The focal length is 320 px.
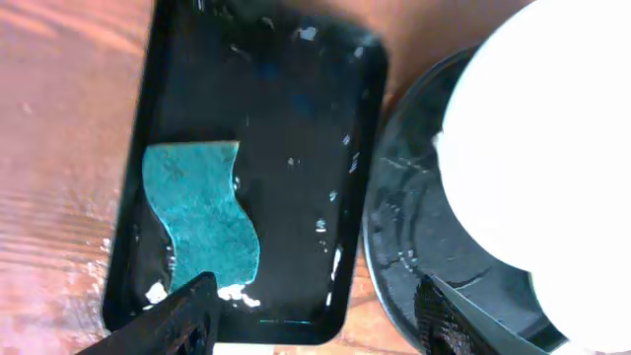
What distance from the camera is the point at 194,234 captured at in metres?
0.256

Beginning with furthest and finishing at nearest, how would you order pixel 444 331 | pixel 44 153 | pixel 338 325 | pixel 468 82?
pixel 338 325 → pixel 44 153 → pixel 468 82 → pixel 444 331

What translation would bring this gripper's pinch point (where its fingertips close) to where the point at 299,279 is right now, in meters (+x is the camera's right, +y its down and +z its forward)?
(-0.017, 0.061, 0.204)

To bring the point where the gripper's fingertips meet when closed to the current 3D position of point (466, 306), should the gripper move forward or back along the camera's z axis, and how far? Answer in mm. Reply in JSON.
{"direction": "back", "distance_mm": 24}

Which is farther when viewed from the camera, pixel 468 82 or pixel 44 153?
pixel 44 153

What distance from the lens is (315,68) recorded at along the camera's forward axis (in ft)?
0.962

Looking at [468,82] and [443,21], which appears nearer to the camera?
[468,82]

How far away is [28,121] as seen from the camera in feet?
0.782

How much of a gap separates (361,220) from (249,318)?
0.443ft

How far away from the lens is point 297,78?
0.290m

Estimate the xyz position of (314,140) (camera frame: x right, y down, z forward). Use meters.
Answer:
(-0.004, -0.035, 0.298)

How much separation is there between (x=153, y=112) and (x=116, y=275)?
0.426 feet

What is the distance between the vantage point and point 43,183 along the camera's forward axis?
24.2 cm

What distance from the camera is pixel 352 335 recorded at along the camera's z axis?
32.3 centimetres

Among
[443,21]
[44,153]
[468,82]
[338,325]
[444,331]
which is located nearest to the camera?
[444,331]

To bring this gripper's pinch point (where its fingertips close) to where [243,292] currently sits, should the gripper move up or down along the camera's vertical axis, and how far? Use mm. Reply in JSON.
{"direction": "down", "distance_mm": 68}

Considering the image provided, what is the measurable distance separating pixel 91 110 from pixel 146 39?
72 millimetres

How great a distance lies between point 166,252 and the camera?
0.860 ft

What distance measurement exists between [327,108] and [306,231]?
116 mm

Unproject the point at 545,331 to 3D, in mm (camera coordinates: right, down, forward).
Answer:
(278, 189, 389)

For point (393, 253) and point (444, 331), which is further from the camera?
point (393, 253)

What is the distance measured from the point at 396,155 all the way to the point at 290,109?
4.57 inches

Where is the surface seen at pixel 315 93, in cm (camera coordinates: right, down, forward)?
(-0.3, -7.8, 29.6)

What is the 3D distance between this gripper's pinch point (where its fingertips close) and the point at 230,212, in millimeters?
182

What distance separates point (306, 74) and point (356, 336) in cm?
26.3

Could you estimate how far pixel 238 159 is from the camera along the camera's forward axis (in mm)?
277

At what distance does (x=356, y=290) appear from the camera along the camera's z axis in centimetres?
32.3
